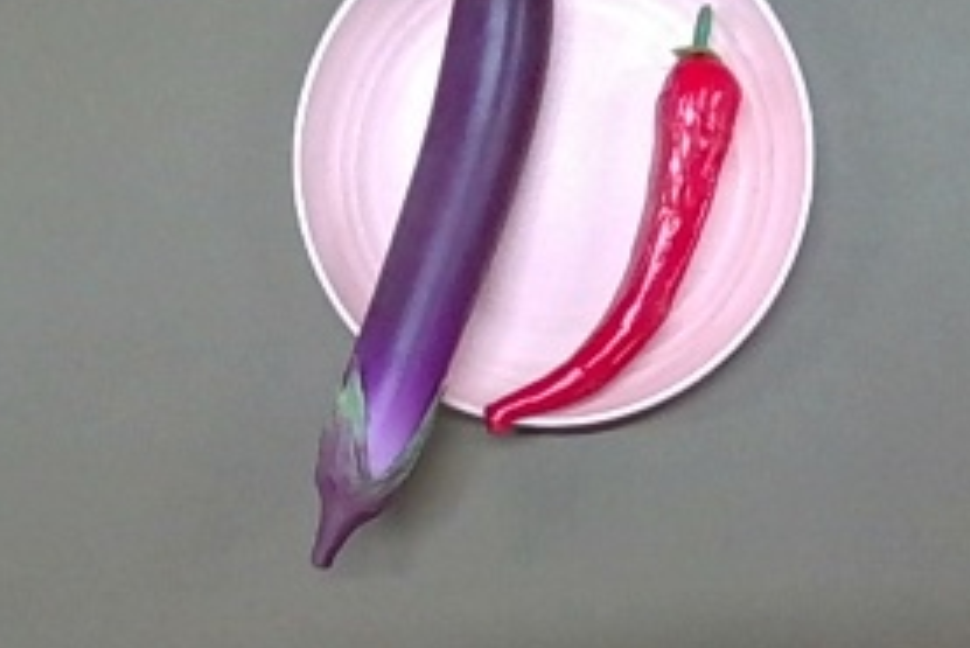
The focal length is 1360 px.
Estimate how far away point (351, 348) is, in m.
0.549
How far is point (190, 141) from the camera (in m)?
0.546
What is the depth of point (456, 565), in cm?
55.5
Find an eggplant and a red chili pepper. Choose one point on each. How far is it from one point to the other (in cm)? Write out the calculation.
Eggplant: at (488, 96), depth ≈ 49.2 cm
Red chili pepper: at (698, 106), depth ≈ 49.7 cm
Offset across the image ≈ 7.7 cm
Depth offset = 49.7 - 49.2 = 0.5 cm
Distance = √(offset across the image² + depth offset²) = √(7.7² + 0.5²) = 7.7 cm
